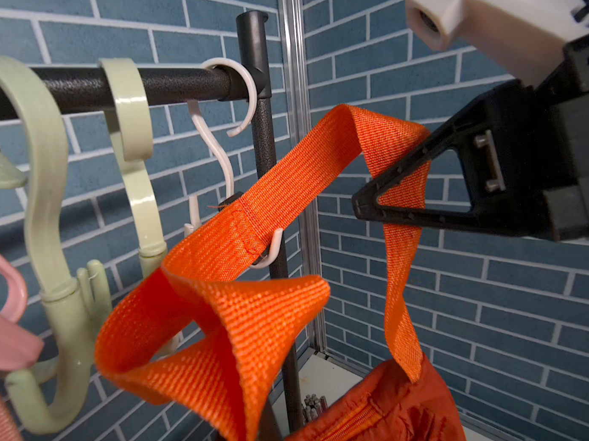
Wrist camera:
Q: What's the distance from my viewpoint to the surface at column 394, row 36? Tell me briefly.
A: About 18.8in.
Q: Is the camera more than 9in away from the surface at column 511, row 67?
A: nope
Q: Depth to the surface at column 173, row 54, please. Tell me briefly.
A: Maybe 14.2in.
